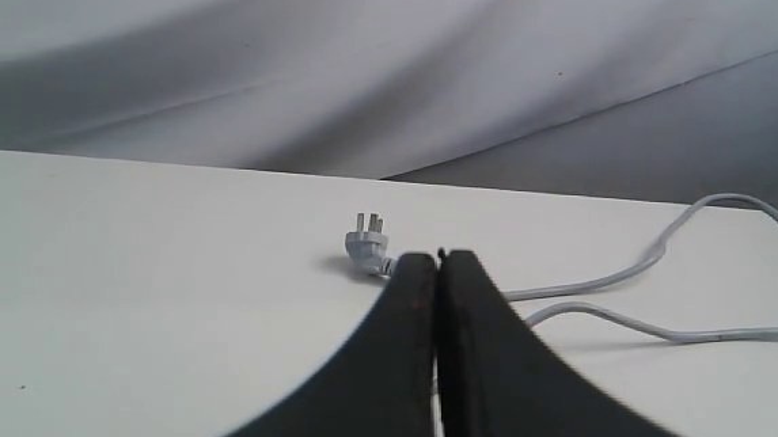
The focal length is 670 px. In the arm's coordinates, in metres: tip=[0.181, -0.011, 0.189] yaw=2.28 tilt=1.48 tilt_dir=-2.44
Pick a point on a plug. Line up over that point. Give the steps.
Plug: pixel (367, 246)
Where the gripper would land: below the image
Gap right in the image ≈ -0.031 m
Gap up in the image ≈ 0.351 m
Image right, in the arm's axes = (cos(yaw), sin(yaw)) = (cos(2.28), sin(2.28)) = (-0.651, 0.759)
Image up, in the arm's axes = (-sin(yaw), cos(yaw)) = (-0.759, -0.651)
Move = gap right × image right + gap up × image up = -0.031 × (-0.651, 0.759) + 0.351 × (-0.759, -0.651) = (-0.246, -0.252) m
New position = tip + move = (0.181, -0.011) + (-0.246, -0.252) = (-0.065, -0.263) m
Distance to move = √((-0.246)² + (-0.252)²) = 0.352 m
Lined up to begin with (within 0.02 m)? 0.352 ≥ 0.02, so no
